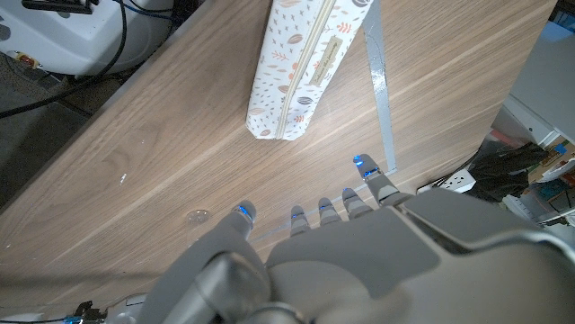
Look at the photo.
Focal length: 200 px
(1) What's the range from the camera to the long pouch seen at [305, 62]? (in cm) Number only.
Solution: 21.3
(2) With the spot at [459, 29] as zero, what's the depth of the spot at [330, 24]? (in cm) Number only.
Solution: -5.2
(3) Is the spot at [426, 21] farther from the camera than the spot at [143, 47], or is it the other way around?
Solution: spot at [143, 47]
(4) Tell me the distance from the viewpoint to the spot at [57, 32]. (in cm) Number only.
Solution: 56.8
